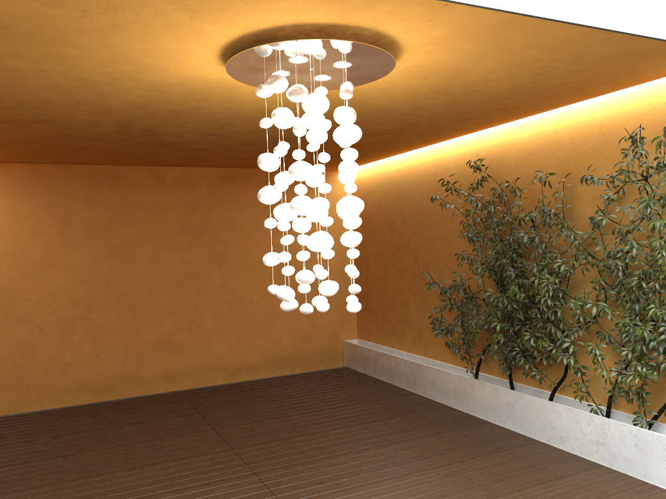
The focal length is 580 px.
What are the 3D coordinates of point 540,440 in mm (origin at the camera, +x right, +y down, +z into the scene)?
(1889, 1747, 5259)

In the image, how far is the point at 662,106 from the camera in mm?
4351

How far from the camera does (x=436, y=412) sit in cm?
624

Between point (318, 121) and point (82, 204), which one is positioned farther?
point (82, 204)

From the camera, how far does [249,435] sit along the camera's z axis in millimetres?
5729

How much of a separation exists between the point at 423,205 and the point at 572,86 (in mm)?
3008

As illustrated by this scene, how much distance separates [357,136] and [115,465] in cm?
376

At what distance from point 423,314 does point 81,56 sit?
515 cm

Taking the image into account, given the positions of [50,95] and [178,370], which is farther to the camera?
[178,370]

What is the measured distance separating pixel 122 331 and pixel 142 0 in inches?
222

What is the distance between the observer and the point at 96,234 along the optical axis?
24.0 feet

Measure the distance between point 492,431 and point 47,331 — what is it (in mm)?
5299

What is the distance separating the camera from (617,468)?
4.54 m

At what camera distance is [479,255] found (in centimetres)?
588

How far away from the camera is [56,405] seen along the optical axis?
709 centimetres

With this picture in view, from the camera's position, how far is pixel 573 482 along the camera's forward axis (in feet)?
14.3

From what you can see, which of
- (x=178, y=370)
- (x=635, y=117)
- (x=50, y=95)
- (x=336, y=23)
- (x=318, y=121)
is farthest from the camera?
(x=178, y=370)

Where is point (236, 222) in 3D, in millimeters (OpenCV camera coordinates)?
(-1356, -379, 8098)

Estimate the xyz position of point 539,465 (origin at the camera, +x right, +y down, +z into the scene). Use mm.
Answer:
(1682, 1762, 4699)

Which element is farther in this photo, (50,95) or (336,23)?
(50,95)

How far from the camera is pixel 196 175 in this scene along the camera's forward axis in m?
7.86

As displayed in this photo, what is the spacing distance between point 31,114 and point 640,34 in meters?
4.32

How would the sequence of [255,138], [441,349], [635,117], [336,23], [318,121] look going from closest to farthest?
[336,23] < [318,121] < [635,117] < [255,138] < [441,349]
